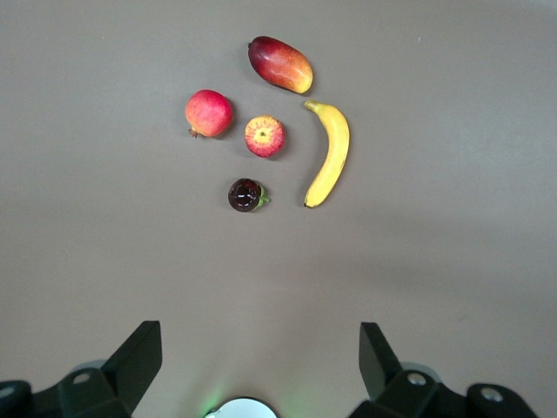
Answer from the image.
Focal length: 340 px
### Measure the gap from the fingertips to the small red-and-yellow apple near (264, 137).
The small red-and-yellow apple near (264, 137) is 0.446 m away.

